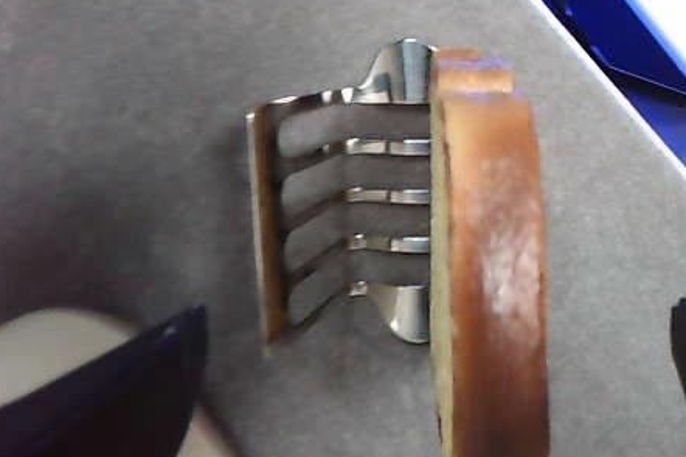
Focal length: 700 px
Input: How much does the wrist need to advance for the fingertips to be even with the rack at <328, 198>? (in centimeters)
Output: about 14.7 centimeters
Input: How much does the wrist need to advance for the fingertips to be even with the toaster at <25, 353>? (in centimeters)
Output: about 10.0 centimeters
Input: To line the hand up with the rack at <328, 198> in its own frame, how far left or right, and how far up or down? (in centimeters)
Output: left by 4.4 centimeters; down by 3.0 centimeters
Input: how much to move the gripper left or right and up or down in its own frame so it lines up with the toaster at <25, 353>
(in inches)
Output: left by 5.6 inches; down by 2.7 inches
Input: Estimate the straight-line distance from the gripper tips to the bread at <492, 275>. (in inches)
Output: about 0.7 inches
